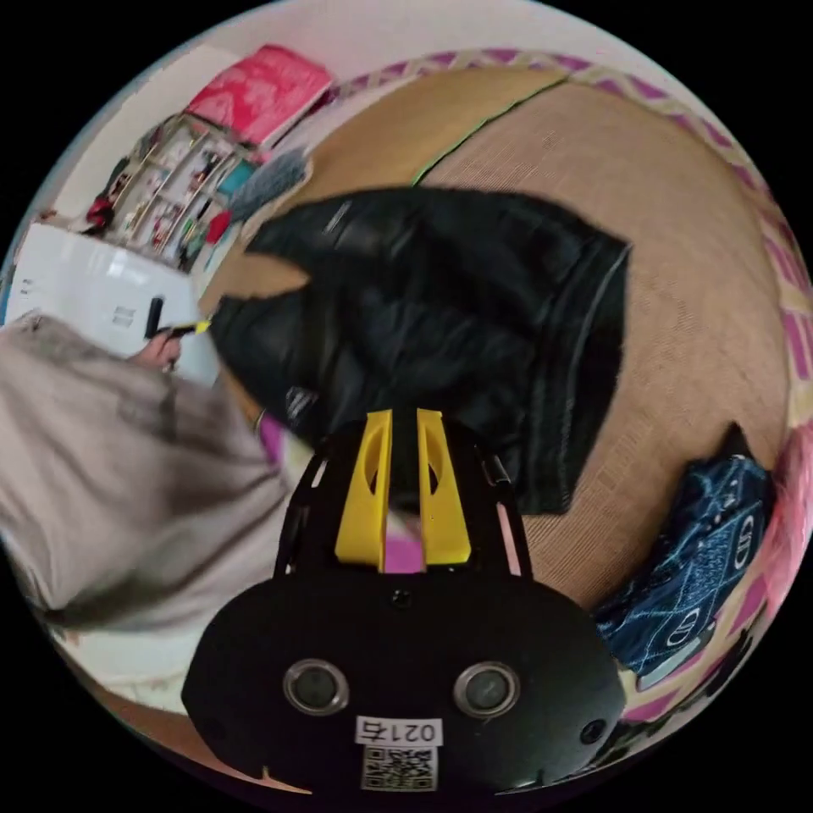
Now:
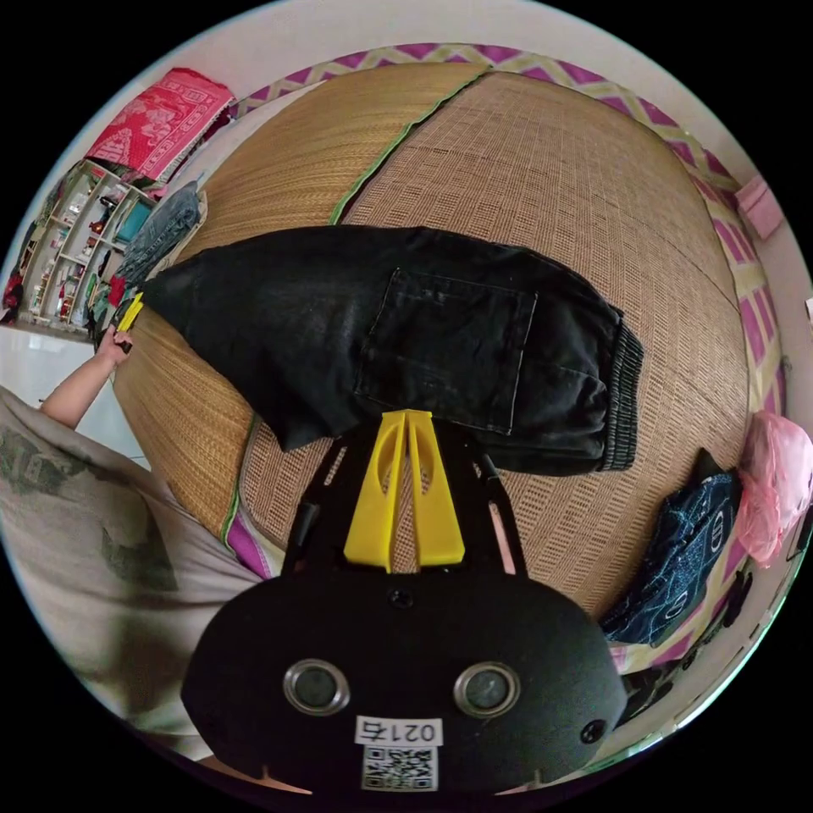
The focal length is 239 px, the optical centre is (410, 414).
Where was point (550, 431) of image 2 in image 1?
moved
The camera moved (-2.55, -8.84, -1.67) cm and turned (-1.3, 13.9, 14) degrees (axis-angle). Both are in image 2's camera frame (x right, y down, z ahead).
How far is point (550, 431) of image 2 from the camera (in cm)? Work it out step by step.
Same point in image 1: it moved, so can't triangulate
Estimated depth: about 19.1 cm
